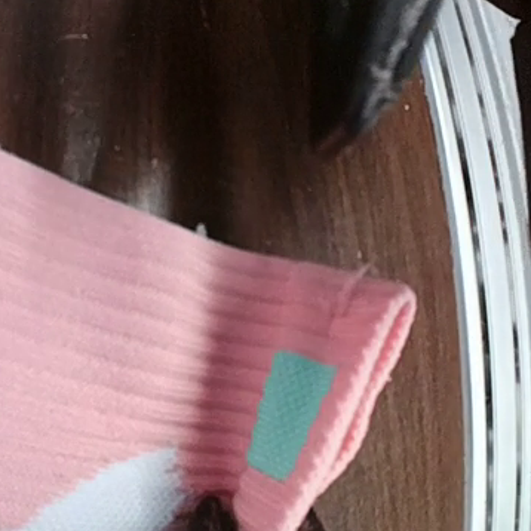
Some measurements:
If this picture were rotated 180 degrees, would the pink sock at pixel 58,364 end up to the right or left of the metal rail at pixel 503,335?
Right.
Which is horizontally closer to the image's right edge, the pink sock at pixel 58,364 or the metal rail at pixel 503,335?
The metal rail.
